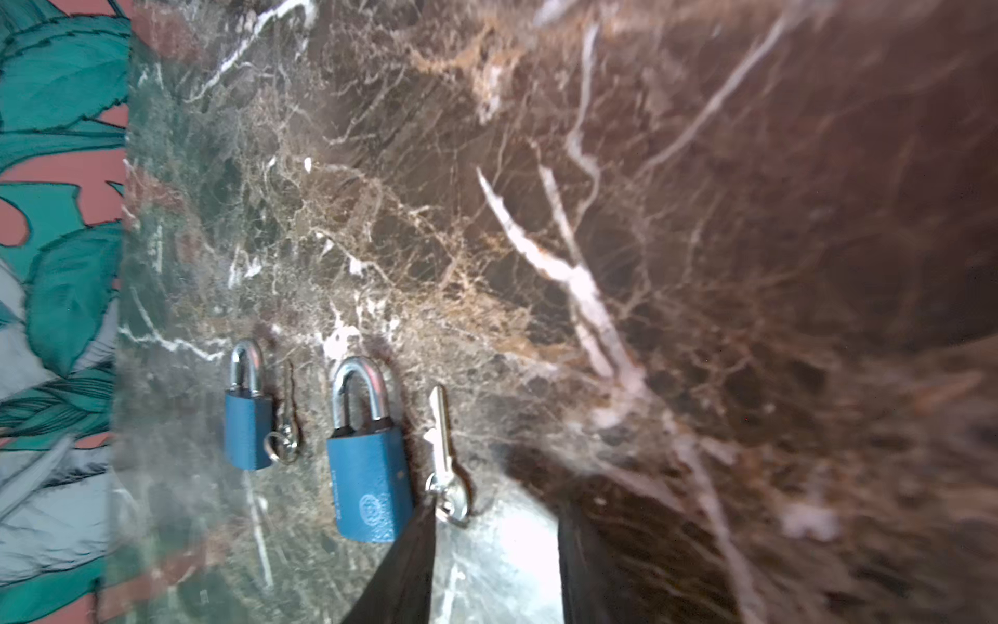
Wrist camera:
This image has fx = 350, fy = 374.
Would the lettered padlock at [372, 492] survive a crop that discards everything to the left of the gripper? No
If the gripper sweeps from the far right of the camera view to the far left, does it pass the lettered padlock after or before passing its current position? After
